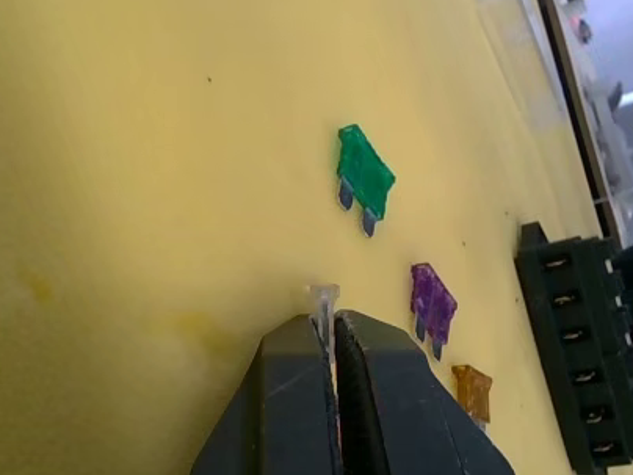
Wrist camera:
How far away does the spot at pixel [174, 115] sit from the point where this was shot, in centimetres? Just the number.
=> 9.5
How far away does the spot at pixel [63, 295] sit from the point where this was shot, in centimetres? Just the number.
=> 7.0
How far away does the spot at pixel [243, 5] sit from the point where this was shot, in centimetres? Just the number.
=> 12.3
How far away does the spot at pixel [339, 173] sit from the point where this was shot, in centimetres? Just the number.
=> 13.7
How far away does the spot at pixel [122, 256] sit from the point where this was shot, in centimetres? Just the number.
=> 7.9
